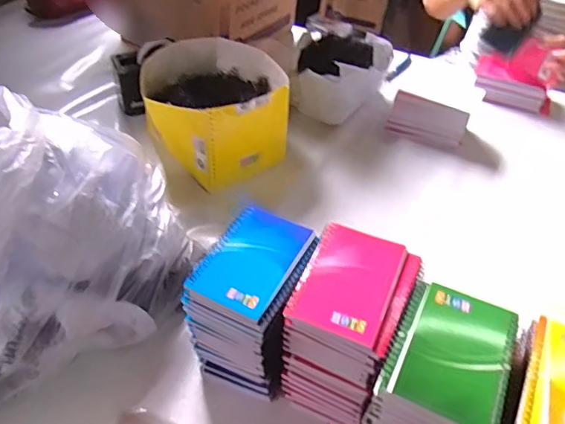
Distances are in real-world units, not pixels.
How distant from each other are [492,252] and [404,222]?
131 mm

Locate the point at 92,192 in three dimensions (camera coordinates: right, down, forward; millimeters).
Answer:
(-205, -21, 527)

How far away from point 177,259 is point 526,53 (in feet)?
2.426

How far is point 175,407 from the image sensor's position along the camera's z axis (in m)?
0.534

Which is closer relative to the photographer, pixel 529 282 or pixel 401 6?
pixel 529 282

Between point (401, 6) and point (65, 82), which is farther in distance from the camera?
point (401, 6)

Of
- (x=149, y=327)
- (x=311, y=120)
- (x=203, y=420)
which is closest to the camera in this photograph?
(x=203, y=420)

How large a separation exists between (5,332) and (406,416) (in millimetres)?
392

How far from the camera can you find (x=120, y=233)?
540 millimetres

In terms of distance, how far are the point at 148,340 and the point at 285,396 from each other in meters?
0.176

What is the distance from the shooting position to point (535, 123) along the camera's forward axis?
936mm

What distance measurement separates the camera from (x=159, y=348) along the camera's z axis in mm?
587

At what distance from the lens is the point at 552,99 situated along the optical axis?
1.018 metres

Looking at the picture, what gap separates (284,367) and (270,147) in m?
0.371

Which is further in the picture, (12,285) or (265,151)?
(265,151)

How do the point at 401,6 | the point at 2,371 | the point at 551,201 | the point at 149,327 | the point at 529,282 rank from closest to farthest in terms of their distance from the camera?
the point at 2,371, the point at 149,327, the point at 529,282, the point at 551,201, the point at 401,6

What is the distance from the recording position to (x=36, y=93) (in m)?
1.100

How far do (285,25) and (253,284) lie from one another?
2.642 feet

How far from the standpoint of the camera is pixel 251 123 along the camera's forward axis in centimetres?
72.7

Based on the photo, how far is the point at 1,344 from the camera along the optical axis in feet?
1.584

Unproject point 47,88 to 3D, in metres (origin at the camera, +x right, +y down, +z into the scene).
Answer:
(-0.539, -0.282, 1.109)

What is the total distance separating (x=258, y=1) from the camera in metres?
1.003

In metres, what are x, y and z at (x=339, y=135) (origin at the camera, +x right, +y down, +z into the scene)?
(0.102, -0.139, 0.909)
